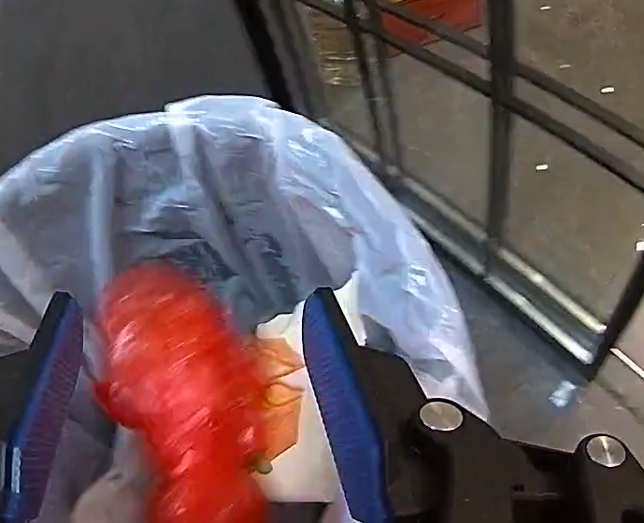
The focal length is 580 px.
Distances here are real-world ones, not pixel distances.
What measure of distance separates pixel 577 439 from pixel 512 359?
0.597 feet

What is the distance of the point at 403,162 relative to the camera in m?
0.994

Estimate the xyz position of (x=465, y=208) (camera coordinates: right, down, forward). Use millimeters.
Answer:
(237, -80, 935)

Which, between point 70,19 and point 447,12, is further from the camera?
point 70,19

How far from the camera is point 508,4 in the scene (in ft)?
1.767

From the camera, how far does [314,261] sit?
11.77 inches

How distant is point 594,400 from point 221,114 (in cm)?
83.7

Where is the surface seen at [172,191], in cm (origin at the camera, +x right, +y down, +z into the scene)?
(-7.8, -3.6, 29.4)

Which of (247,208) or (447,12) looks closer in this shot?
(247,208)

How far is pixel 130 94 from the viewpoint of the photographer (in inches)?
34.32

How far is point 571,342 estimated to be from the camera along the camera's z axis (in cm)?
86.5

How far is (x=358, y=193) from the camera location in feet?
0.690

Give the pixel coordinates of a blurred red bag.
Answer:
(189, 425)

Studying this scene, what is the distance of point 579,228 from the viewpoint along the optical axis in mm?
712

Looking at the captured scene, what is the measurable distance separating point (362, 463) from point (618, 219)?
2.140 feet

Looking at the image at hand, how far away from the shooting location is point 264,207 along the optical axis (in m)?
0.292

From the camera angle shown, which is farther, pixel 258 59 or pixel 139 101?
pixel 258 59

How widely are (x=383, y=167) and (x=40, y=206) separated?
856mm
